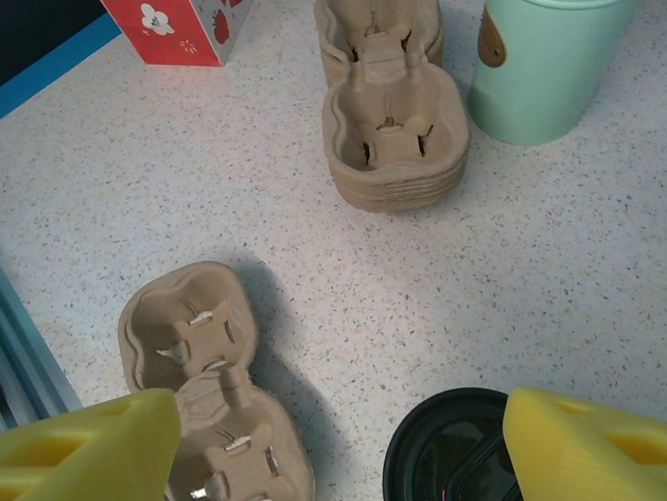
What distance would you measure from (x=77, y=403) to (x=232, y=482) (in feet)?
0.505

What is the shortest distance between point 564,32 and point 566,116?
0.093 meters

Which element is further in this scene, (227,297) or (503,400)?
(227,297)

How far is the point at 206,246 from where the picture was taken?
1.286 feet

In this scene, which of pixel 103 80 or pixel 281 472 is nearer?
pixel 281 472

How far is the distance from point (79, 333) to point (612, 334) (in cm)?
44.5

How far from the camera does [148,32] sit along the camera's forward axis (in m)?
0.471

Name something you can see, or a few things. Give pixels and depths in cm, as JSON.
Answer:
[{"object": "black lid", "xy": [450, 454], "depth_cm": 18.4}]

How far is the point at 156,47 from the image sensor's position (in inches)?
19.24

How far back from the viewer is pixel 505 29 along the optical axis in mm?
305

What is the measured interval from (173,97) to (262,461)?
0.405m

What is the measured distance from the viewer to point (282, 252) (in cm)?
37.7

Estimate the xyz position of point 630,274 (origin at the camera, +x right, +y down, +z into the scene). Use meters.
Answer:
(0.233, 0.019, 0.321)

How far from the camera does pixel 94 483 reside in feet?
0.207

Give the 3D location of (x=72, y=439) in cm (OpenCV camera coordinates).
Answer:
(-4.5, 3.2, 7.0)

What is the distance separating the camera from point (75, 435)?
7.0cm

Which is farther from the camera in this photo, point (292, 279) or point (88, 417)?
point (292, 279)

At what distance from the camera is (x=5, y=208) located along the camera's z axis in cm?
45.2
